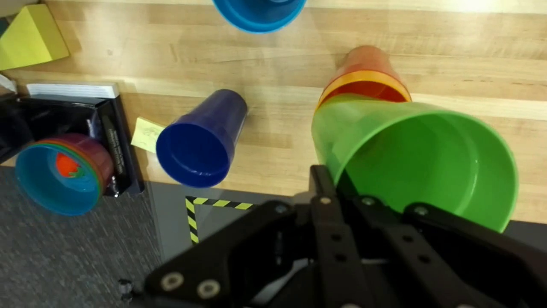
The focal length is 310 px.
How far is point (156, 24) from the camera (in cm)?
44.0
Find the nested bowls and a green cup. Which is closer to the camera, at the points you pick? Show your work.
Nested bowls: at (100, 154), depth ≈ 47.0 cm
Green cup: at (431, 158), depth ≈ 21.0 cm
Comparison: 21.0 < 47.0
Closer to the camera: green cup
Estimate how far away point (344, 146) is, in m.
0.155
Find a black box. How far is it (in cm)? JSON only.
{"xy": [64, 116], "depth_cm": 47.6}
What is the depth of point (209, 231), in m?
2.011
